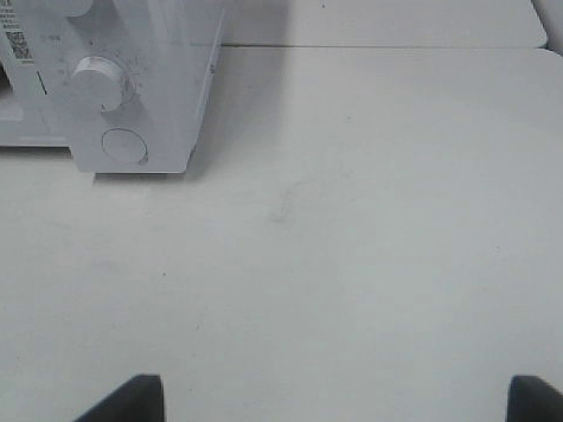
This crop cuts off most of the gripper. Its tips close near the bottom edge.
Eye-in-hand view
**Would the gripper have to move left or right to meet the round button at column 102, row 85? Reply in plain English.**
From the hand's current position, the round button at column 102, row 85 is to the left.

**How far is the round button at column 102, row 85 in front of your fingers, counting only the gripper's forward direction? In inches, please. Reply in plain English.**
The axial distance from the jaws to the round button at column 102, row 85 is 13.8 inches.

